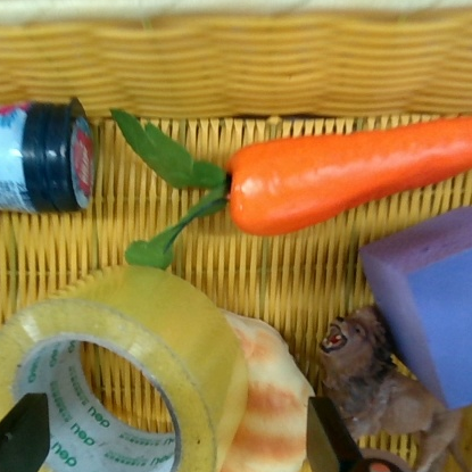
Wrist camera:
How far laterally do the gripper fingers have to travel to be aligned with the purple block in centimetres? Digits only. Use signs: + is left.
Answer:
-11.2
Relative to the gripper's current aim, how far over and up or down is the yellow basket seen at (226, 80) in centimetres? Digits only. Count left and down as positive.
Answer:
-1.8, -12.7
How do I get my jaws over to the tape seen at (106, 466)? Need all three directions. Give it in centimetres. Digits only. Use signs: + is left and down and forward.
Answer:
+4.0, +5.4, +4.5
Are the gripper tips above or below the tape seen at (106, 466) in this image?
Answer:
above
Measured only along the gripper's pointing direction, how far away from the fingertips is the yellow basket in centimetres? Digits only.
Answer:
3.7
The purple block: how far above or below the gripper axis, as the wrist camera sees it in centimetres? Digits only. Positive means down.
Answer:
-4.3
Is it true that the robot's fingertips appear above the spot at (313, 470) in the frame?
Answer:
yes
